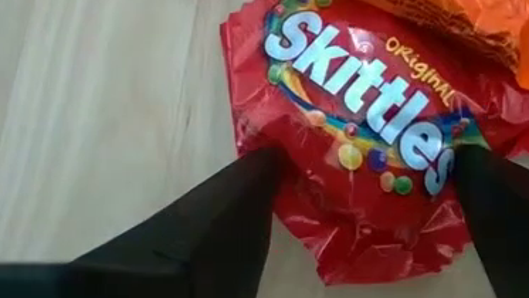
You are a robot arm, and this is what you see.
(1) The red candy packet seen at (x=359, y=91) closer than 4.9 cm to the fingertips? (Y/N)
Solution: Y.
